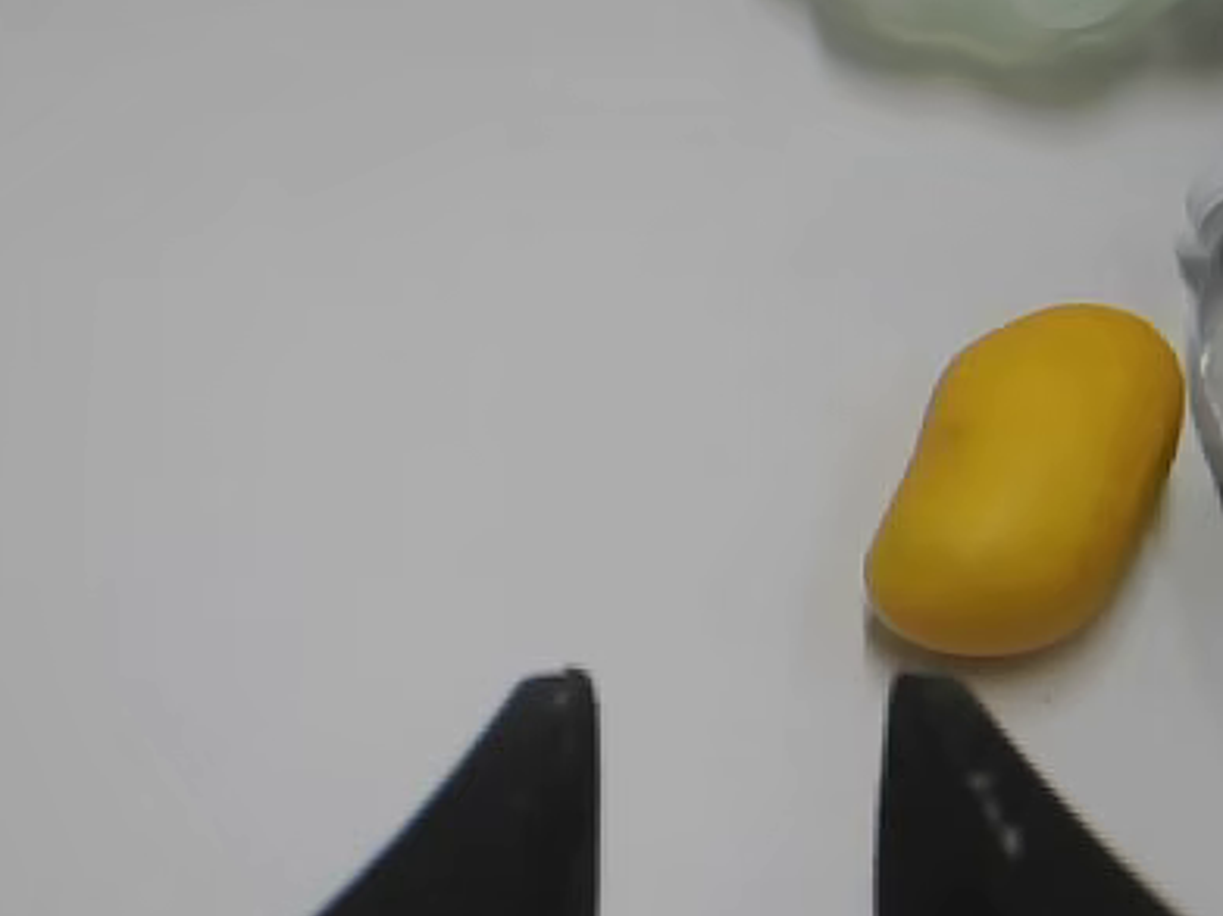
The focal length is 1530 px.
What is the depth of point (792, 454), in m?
0.445
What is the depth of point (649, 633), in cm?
40.3
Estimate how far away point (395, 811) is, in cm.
36.7
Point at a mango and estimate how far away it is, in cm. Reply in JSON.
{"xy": [1005, 539], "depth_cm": 37.5}
